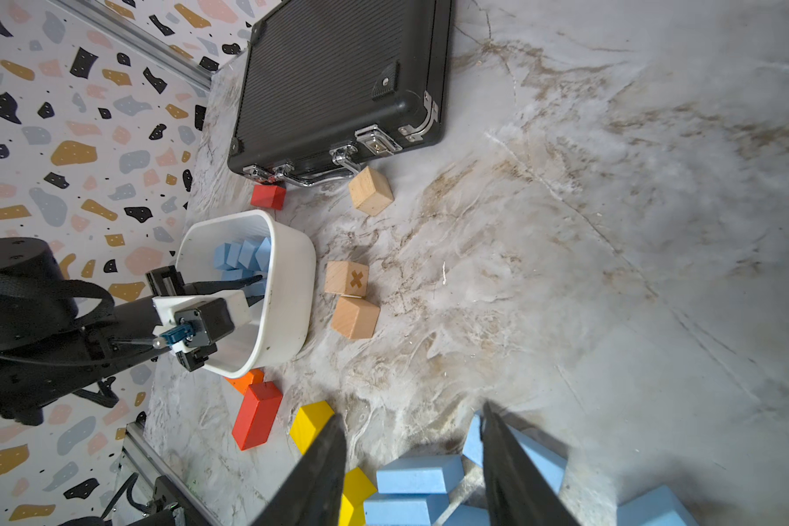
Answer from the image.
- fingertip-to-light-blue block seen at (655, 508) distance: 14.3 centimeters
- the red block seen at (261, 400) offset from gripper (L/R): left by 17.1 centimeters
- the matte blue cube seen at (413, 474) ahead of fingertips along the approach axis: 6.2 centimeters
- TCP to the red block seen at (261, 400) along tool axis: 16.3 centimeters
- TCP correction for the matte blue cube seen at (413, 474): left by 0.2 centimeters; down by 13.3 centimeters
